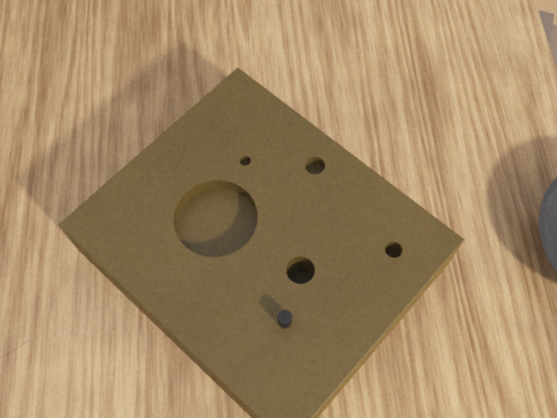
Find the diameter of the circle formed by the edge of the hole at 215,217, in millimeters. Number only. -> 42
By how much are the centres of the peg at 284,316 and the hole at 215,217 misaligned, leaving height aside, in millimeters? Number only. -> 63
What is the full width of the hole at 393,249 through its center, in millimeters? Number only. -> 8
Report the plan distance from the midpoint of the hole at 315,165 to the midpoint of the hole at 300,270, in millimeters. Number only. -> 58
